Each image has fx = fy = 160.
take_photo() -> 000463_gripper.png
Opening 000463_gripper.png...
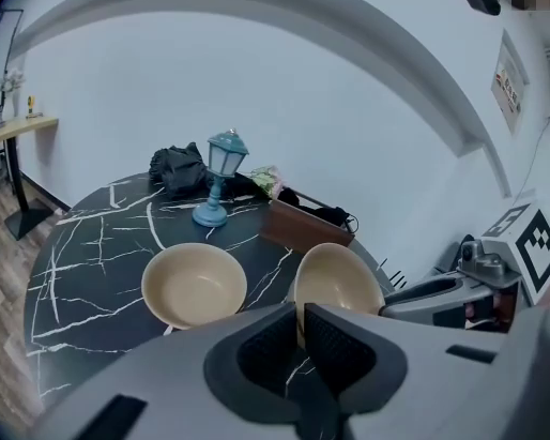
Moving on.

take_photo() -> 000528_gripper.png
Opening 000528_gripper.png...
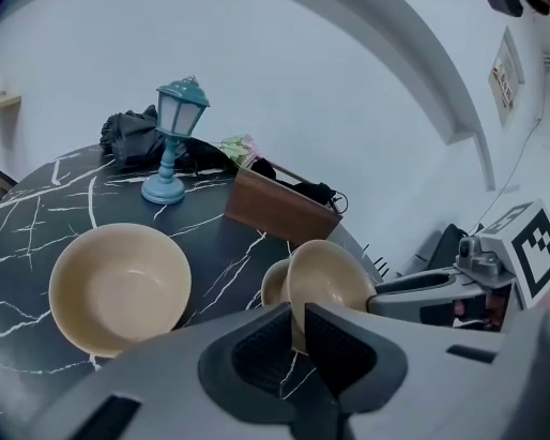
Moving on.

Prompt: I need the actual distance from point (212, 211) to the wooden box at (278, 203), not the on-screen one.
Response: ~120mm

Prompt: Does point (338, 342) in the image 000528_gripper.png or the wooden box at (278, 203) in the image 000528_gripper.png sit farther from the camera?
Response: The wooden box at (278, 203) in the image 000528_gripper.png is more distant.

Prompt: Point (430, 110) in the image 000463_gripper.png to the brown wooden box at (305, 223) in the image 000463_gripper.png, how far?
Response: Approximately 846mm.

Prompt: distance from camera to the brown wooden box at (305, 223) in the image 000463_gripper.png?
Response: It's roughly 330mm from the lens.

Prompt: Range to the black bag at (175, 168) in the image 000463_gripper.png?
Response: I'd estimate 350mm.

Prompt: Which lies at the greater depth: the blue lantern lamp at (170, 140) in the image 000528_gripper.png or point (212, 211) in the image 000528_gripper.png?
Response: Point (212, 211) in the image 000528_gripper.png is farther.

